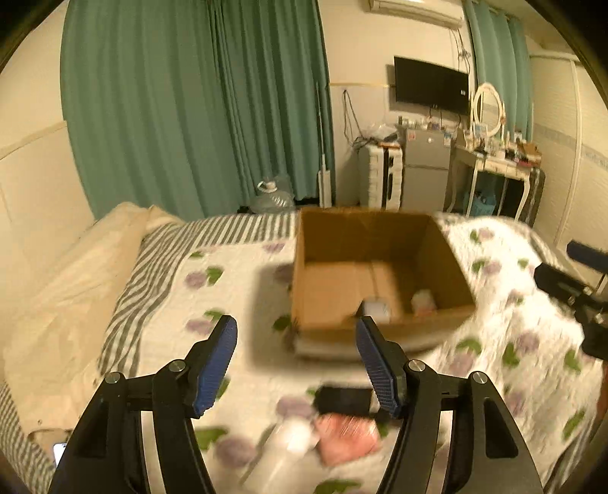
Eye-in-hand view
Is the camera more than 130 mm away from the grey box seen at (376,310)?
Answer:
Yes.
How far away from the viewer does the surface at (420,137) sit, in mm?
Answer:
Around 1388 mm.
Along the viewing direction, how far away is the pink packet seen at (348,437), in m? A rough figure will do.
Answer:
Around 0.21 m.
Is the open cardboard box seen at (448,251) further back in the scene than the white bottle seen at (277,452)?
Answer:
Yes.
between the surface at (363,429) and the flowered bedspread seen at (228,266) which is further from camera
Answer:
The flowered bedspread seen at (228,266).
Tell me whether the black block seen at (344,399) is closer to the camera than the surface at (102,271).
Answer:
Yes.
